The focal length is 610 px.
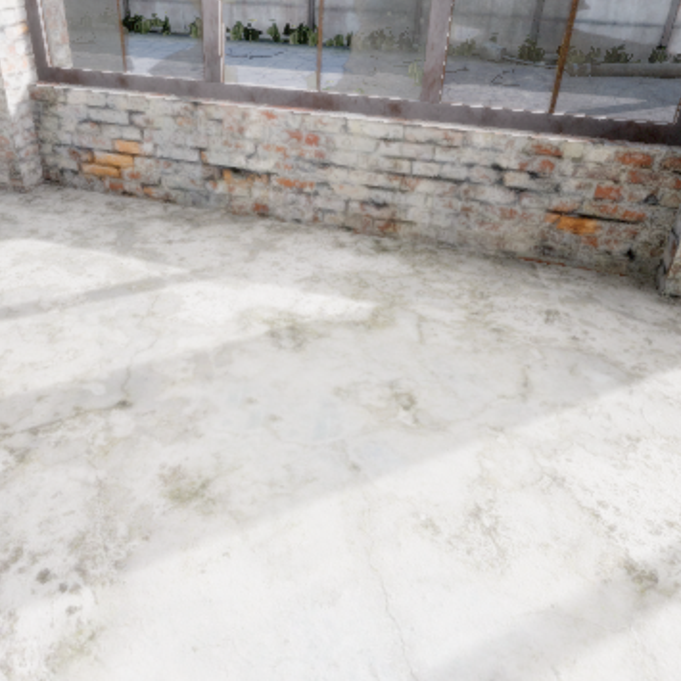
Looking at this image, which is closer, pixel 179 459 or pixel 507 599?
pixel 507 599

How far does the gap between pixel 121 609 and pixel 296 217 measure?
2540mm

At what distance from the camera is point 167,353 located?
2.63 meters

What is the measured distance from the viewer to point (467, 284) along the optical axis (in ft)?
10.8

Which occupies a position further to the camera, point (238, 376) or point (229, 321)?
point (229, 321)

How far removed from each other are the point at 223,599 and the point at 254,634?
0.42 feet

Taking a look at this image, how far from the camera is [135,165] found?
3.83 metres

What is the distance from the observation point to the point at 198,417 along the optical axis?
2.33 m

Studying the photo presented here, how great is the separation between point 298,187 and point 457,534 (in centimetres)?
230

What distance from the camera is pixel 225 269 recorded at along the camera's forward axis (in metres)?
3.25

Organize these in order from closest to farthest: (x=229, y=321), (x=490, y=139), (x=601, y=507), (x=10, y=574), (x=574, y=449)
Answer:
(x=10, y=574) → (x=601, y=507) → (x=574, y=449) → (x=229, y=321) → (x=490, y=139)

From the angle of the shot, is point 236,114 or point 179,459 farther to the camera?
point 236,114

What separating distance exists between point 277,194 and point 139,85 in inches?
44.7

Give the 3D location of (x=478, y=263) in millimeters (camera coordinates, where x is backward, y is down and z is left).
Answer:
(-3479, -450, -755)

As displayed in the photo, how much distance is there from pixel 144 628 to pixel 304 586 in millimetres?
439

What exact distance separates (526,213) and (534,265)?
298 millimetres

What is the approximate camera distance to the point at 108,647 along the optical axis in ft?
5.37

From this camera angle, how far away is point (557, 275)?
3424 millimetres

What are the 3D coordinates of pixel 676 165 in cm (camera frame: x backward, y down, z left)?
(-308, -88, -163)

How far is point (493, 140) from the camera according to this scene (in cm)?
321

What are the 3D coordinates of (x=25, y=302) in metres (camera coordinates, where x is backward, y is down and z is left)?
(-2.87, -0.20, 1.54)

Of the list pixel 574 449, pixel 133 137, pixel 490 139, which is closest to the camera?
pixel 574 449

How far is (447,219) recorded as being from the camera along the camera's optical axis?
3521 mm
